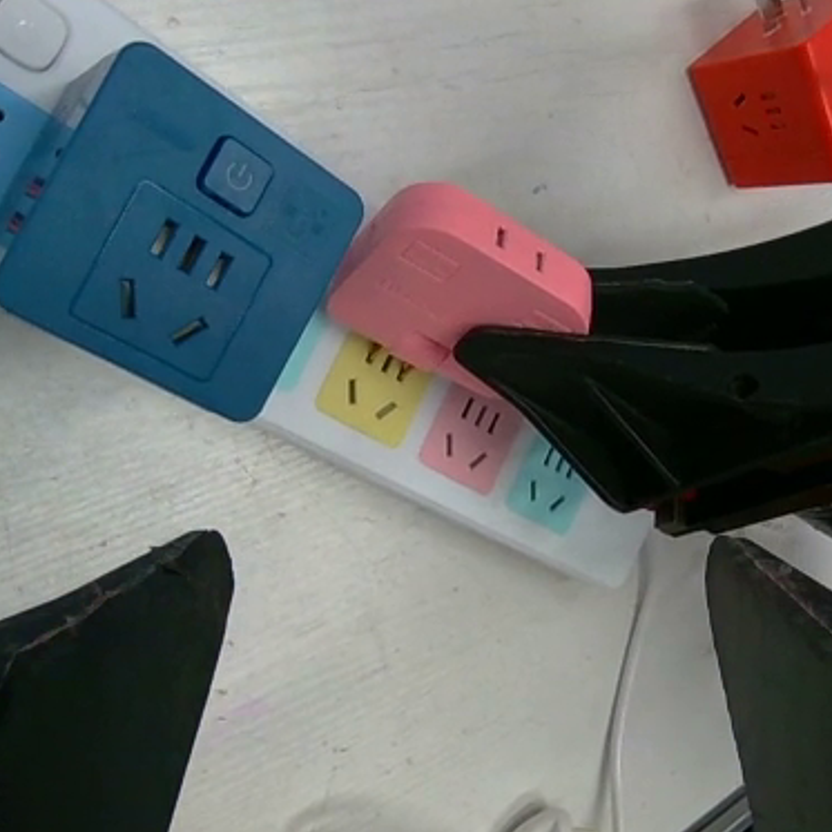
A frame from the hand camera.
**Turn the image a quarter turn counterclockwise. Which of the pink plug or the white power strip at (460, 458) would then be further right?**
The white power strip

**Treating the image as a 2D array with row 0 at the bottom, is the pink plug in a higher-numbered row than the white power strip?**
Yes

